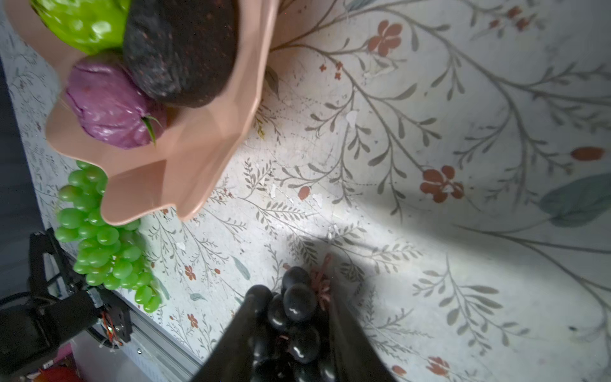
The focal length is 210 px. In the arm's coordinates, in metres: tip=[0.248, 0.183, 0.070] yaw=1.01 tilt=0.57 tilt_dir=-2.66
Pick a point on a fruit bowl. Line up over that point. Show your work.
Fruit bowl: pixel (164, 175)
Where the gripper would land: (335, 248)
Error right in the picture ~ -0.122 m
Error up in the picture ~ 0.044 m
Picture right, in the arm's axes = (cos(yaw), sin(yaw)) = (cos(1.01), sin(1.01)) = (0.532, 0.847)
Picture up, in the arm's axes = (-sin(yaw), cos(yaw)) = (-0.847, 0.532)
Move = error right * picture right + error up * picture up = -0.122 * (0.532, 0.847) + 0.044 * (-0.847, 0.532) = (-0.102, -0.080) m
Goal = tip + move = (0.248, 0.183) + (-0.102, -0.080) = (0.146, 0.103) m
Length of the move = sqrt((-0.102)**2 + (-0.080)**2) = 0.130 m
Lined up already (within 0.02 m)? 0.130 >= 0.02, so no
